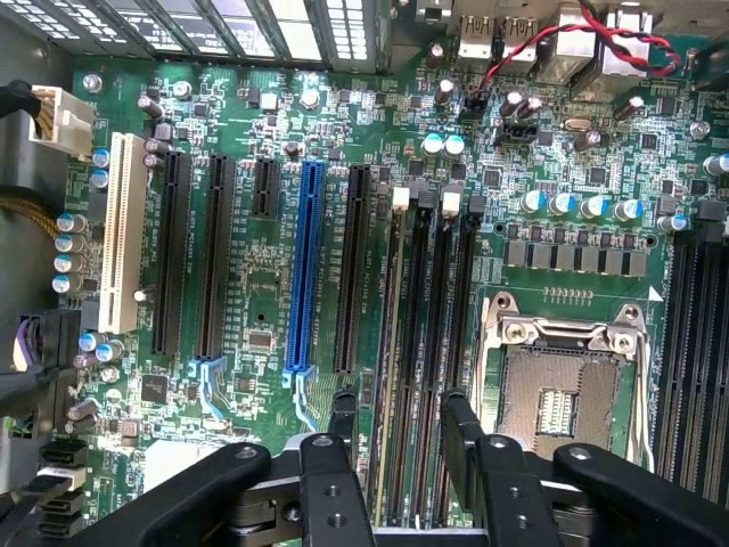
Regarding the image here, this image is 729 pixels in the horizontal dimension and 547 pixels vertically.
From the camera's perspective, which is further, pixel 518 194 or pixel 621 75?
pixel 518 194

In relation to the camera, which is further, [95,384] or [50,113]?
[95,384]

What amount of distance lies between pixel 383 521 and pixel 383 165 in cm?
16.0

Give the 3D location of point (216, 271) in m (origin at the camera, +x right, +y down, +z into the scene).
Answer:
(-0.065, -0.003, 0.198)

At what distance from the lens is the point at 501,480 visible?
90mm

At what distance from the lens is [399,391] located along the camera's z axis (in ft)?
0.656

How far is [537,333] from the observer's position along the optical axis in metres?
0.197

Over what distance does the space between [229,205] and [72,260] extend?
7.5cm

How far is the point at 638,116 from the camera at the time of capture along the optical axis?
19.5 cm

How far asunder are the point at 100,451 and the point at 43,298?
76 mm

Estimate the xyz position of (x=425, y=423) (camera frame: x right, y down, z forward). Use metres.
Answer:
(0.028, 0.064, 0.200)

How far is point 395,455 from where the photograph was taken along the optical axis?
20.1 centimetres

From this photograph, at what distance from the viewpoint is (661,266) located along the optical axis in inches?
7.72

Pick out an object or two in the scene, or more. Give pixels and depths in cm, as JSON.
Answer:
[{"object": "green motherboard", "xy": [251, 307], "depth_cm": 20.5}]

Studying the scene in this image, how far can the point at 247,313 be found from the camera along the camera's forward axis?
0.672 ft

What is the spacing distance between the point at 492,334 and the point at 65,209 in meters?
0.203

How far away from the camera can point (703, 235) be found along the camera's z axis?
0.180 m
